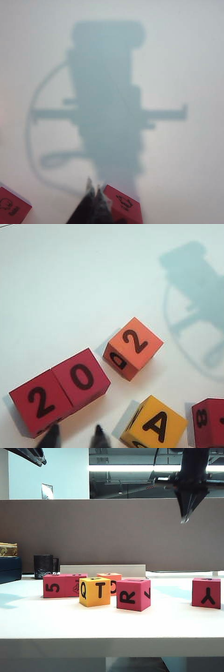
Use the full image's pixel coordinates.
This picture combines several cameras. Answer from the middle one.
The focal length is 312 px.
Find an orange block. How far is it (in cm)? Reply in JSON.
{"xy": [134, 346], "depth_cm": 38.2}
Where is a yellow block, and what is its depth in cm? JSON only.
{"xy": [154, 427], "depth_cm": 34.2}
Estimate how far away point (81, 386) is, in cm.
35.1
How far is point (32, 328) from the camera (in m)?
0.428
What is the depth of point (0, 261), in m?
0.469
